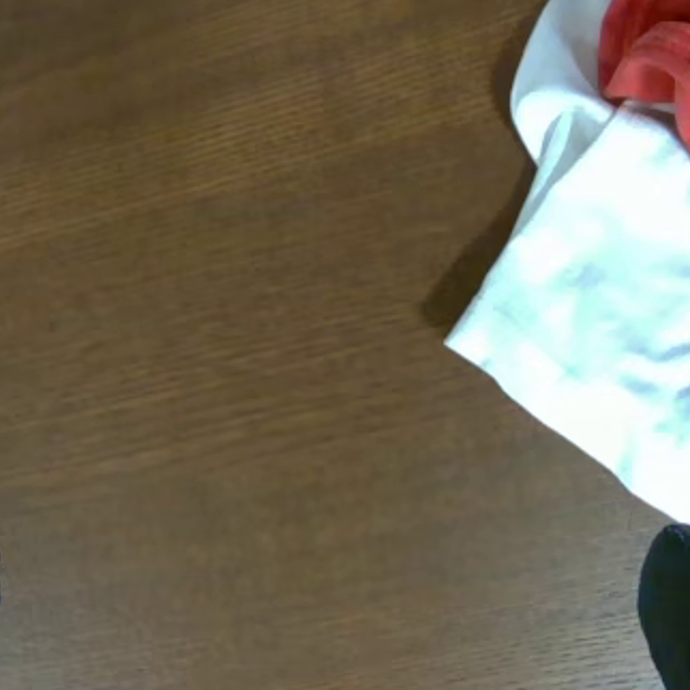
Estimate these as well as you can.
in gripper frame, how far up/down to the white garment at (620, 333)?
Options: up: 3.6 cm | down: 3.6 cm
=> down: 3.6 cm
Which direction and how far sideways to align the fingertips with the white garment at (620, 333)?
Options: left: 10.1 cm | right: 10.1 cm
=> right: 10.1 cm
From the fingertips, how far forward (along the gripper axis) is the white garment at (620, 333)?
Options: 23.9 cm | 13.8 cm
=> 13.8 cm
